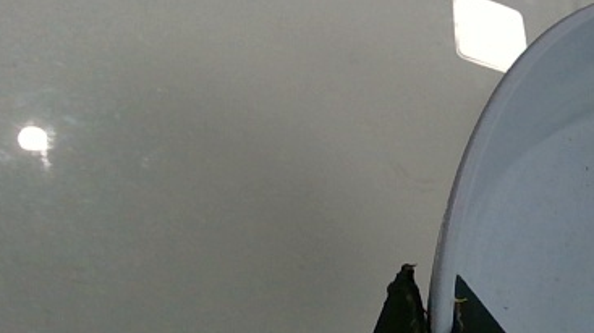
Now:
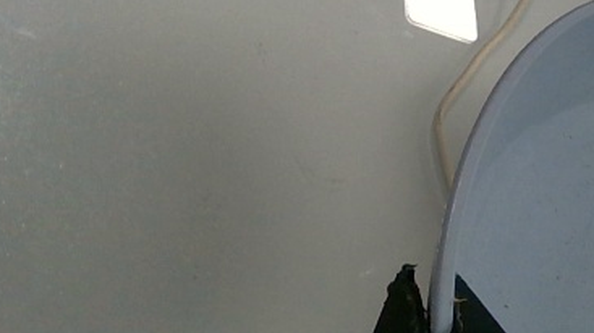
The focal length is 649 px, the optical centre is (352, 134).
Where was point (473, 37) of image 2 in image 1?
hidden
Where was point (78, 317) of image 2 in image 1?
[198, 300]
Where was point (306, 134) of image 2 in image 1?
[397, 138]
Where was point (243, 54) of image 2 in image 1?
[336, 62]
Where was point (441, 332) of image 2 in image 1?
on the gripper
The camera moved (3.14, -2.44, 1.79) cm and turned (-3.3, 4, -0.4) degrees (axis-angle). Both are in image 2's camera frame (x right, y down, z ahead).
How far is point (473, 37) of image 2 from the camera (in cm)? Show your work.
Same point in image 1: hidden, so can't triangulate
Depth ≈ 57.6 cm
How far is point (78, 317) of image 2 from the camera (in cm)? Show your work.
Same point in image 1: (198, 300)
Lens distortion: small
With the camera's turn undone = (198, 300) rotated by (3.3, -4, 0.4) degrees = (151, 262)
Shift in x = 151 − 78 = 73 px
Pixels from centre = 151 − 352 = -201 px
Depth = (focal length × move right − pixels from centre × move ahead) / shift = (649 × 3.14 − (-201) × 1.79) / 73 = (2037.86 − (-359.79)) / 73 = 2397.65 / 73 = 32.8 cm
